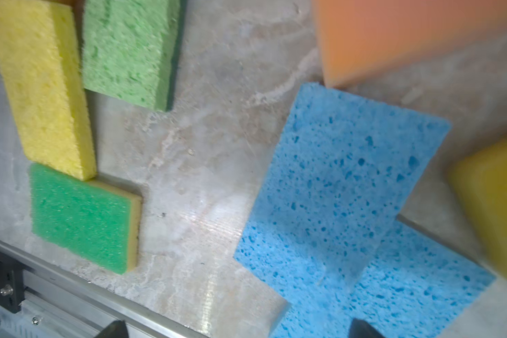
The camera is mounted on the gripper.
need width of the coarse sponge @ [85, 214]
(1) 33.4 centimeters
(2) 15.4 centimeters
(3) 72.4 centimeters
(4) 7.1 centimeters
(4)
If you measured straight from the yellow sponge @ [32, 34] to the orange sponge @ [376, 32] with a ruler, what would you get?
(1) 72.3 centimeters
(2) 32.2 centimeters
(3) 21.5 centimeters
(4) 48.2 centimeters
(3)
